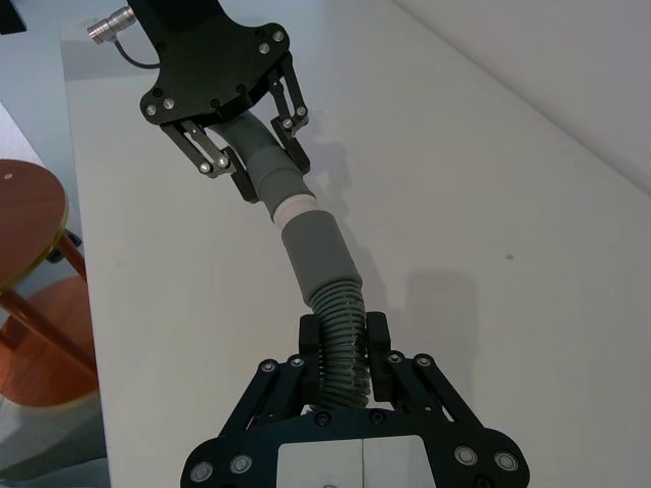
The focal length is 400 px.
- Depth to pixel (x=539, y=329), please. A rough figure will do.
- 30 centimeters
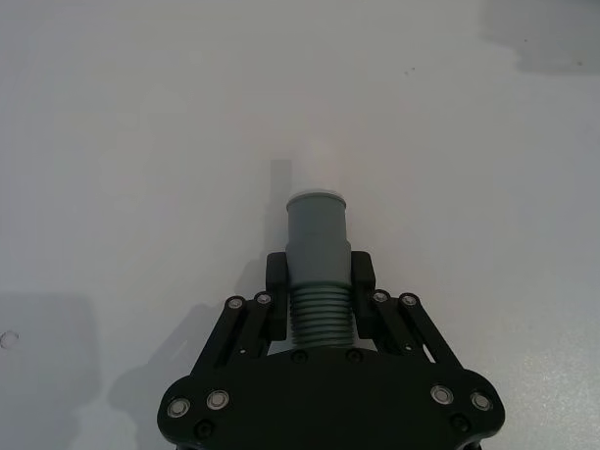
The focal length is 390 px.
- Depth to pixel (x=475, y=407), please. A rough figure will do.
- 10 centimeters
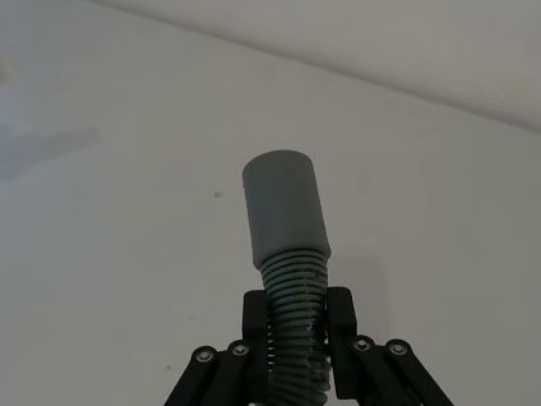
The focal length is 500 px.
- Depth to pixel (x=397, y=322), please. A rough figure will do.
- 28 centimeters
